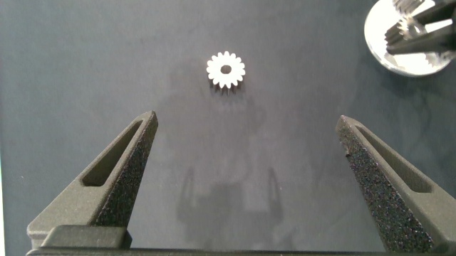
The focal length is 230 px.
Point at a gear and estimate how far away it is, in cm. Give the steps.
Pixel: (225, 70)
Endpoints: (208, 74), (243, 66)
Size in the image = √((243 - 208)² + (74 - 66)²) = 36 px
Actual size ≈ 4.8 cm
Depth = focal length × actual size / size in the image = 230 × 4.8 / 36 = 30.7 cm
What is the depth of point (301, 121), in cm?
32.4
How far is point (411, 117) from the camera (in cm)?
33.3
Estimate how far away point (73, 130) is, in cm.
30.9
